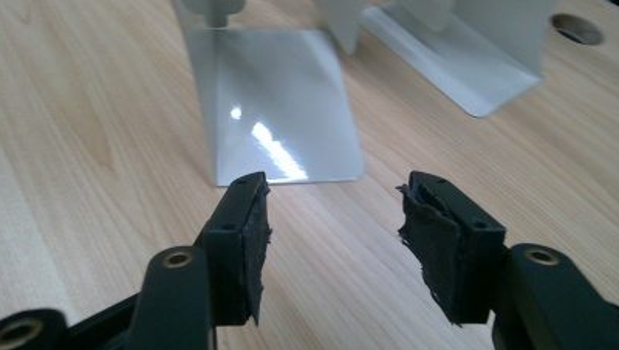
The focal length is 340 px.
- Is it the case that the worktop at pixel 75,143 lies farther from the camera than the spot at pixel 70,34?
1) No 2) Yes
- 1
- For my depth test, please say which of the spot at pixel 307,51 and the metal bookend at pixel 280,110 is the farther object.
1) the spot at pixel 307,51 2) the metal bookend at pixel 280,110
- 1
- From the camera's viewpoint, is the spot at pixel 282,121 closer in than the spot at pixel 517,47?
1) No 2) Yes
- 2
- The spot at pixel 401,56 and the spot at pixel 361,225: which one is nearer to the camera?
1) the spot at pixel 401,56 2) the spot at pixel 361,225
- 2
- What depth would a depth sensor at the camera report for the spot at pixel 500,248?
1) 7.0 cm 2) 58.4 cm 3) 14.2 cm 4) 28.8 cm
- 1
- Estimate the real-world distance between the metal bookend at pixel 280,110 and the worktop at pixel 75,143.
1) 25.2 cm 2) 11.7 cm 3) 5.4 cm 4) 2.5 cm
- 2
